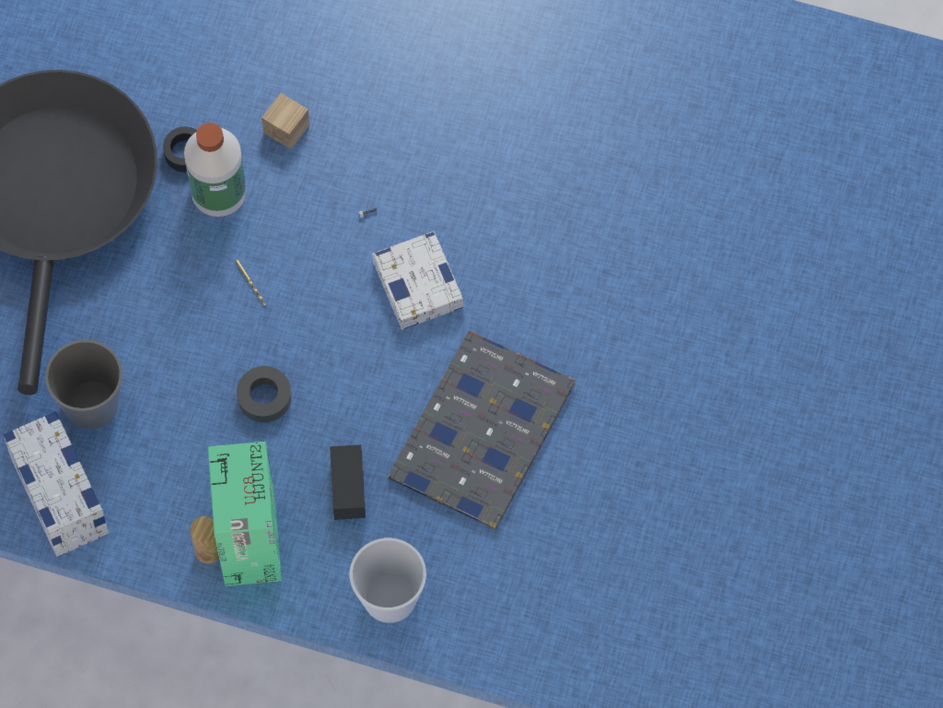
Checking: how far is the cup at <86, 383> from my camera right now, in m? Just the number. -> 4.1
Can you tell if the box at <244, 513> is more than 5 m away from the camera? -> No
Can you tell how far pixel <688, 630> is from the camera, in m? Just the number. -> 4.0
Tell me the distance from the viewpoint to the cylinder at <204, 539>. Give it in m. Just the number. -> 4.0
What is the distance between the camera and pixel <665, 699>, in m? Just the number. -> 4.0
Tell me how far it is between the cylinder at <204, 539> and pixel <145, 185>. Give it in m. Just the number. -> 0.4
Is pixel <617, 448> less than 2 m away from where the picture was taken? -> No
